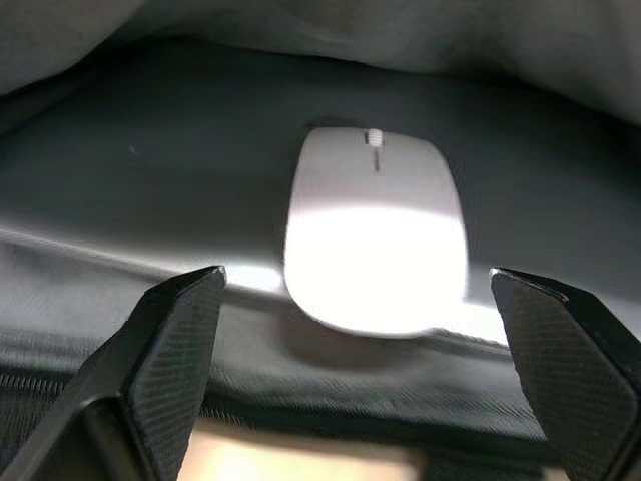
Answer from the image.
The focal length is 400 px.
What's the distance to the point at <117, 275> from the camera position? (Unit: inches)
4.7
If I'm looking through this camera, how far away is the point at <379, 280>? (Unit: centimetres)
10.9
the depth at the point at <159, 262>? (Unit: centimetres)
12.0
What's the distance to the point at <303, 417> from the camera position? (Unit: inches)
4.3
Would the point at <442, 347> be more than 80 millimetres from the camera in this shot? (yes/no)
yes
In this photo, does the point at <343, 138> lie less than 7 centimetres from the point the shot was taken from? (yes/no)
no
